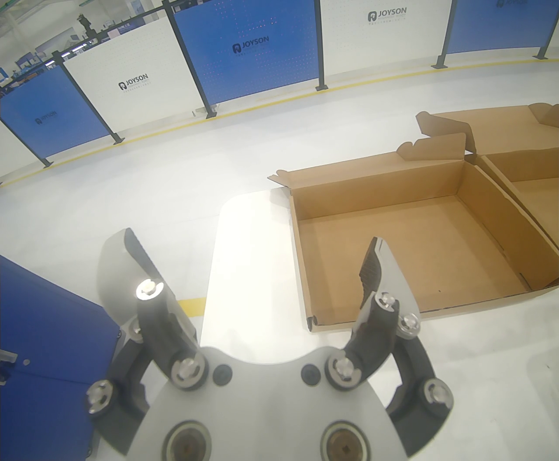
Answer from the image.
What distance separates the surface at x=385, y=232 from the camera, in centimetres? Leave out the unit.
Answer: 36.1
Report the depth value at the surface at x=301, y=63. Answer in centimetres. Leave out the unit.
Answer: 254.1
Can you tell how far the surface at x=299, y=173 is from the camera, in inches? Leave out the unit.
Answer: 17.3
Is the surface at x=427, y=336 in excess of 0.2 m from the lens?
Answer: Yes.
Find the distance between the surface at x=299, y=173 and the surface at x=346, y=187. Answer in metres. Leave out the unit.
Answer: 0.108
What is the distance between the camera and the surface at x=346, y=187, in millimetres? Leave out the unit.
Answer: 378
